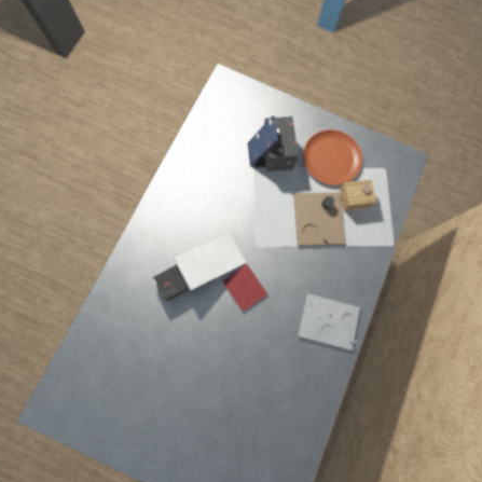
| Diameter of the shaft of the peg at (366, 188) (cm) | 2.3 |
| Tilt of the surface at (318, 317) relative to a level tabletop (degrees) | 0 |
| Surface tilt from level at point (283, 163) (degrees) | 90 |
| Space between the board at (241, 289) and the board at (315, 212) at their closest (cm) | 14.4 |
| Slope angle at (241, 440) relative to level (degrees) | 0 |
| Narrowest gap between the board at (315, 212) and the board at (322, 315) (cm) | 13.4 |
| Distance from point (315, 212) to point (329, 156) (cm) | 18.6 |
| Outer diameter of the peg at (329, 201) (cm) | 3.1 |
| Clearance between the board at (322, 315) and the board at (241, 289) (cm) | 10.3 |
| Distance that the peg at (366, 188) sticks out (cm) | 0.9 |
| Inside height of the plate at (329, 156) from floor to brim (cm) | 1.3 |
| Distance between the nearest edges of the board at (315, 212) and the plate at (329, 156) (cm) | 2.2 |
